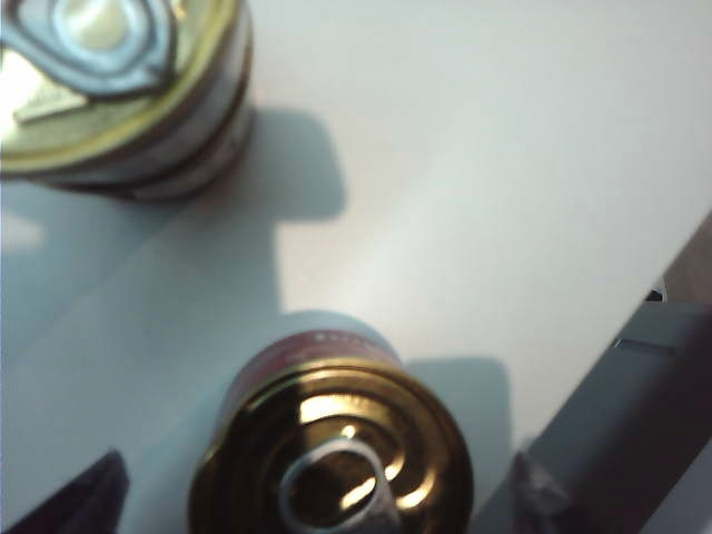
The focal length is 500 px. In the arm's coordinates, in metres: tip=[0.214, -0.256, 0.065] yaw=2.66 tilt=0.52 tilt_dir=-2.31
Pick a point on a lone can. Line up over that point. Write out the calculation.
Lone can: at (334, 451)
Where the gripper would land: (315, 468)
Error right in the image: about 0.003 m
Error up in the image: about 0.003 m
Image right, in the arm's axes = (cos(yaw), sin(yaw)) = (cos(2.66), sin(2.66)) = (-0.886, 0.463)
Image up, in the arm's axes = (-sin(yaw), cos(yaw)) = (-0.463, -0.886)
Move = error right * image right + error up * image up = 0.003 * (-0.886, 0.463) + 0.003 * (-0.463, -0.886) = (-0.004, -0.001) m
Target = tip + move = (0.214, -0.256) + (-0.004, -0.001) = (0.210, -0.257) m
Distance to move = sqrt((-0.004)^2 + (-0.001)^2) = 0.004 m
Lined up to begin with (within 0.02 m)? 0.004 < 0.02, so yes
